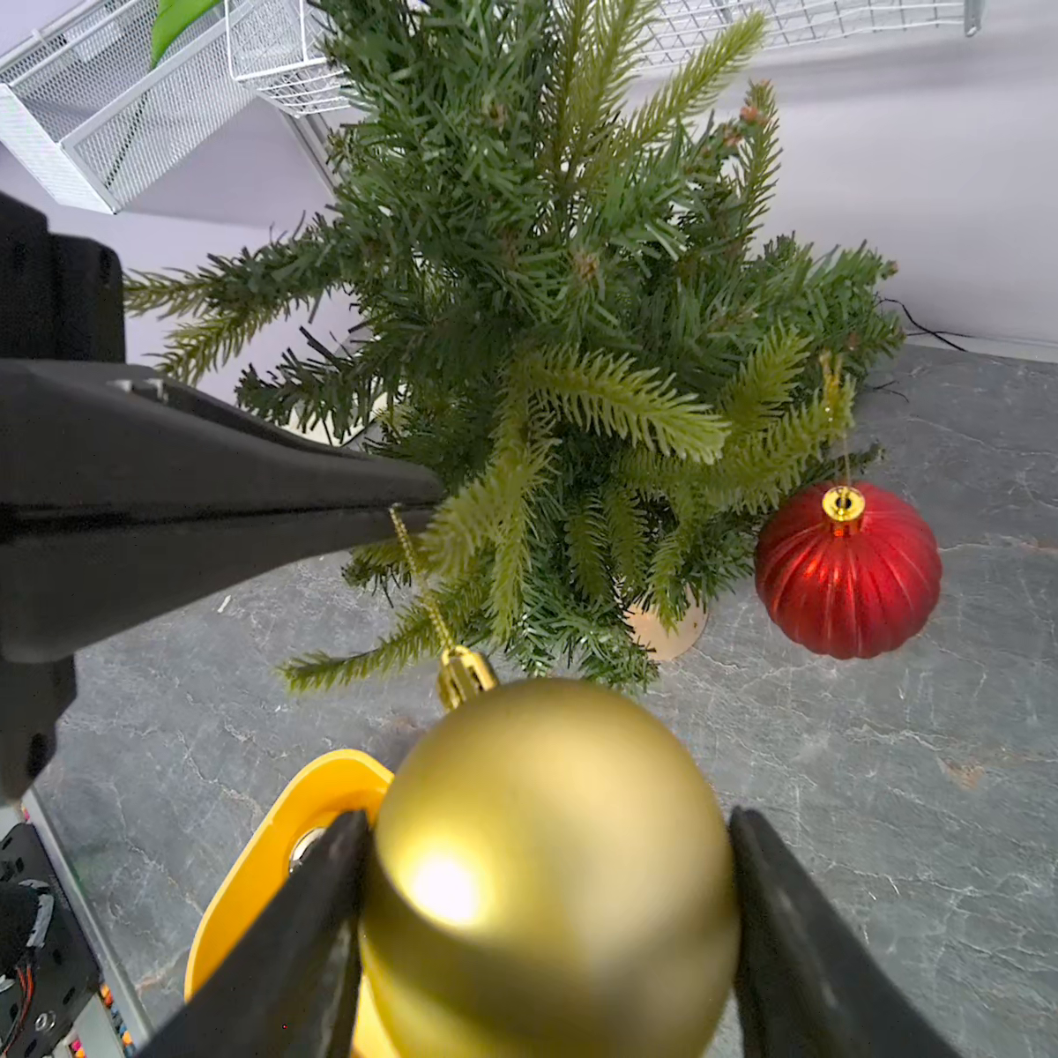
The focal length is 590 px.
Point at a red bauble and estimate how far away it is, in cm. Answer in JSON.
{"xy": [848, 567], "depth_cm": 17.9}
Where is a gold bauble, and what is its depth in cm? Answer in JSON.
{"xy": [548, 883], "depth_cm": 7.1}
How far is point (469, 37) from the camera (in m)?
0.171
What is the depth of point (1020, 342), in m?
0.460
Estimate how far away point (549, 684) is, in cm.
9.1
